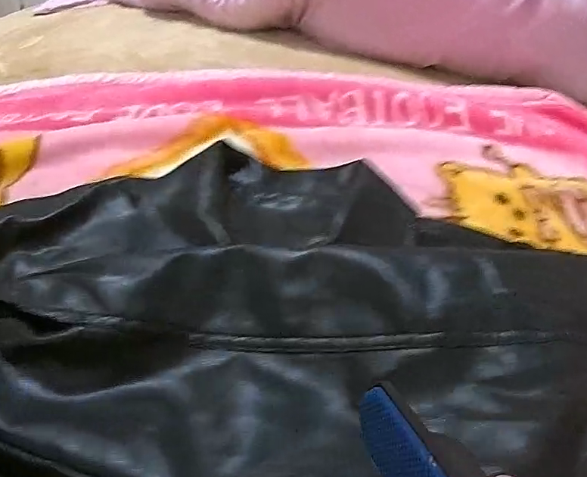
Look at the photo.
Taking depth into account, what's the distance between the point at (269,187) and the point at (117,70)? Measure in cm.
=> 46.2 centimeters
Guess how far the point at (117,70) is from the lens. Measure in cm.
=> 67.9 centimeters
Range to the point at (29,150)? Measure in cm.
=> 40.2 centimeters
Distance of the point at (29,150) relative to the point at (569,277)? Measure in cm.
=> 47.2 centimeters
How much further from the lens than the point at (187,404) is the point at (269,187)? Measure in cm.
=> 17.3 centimeters
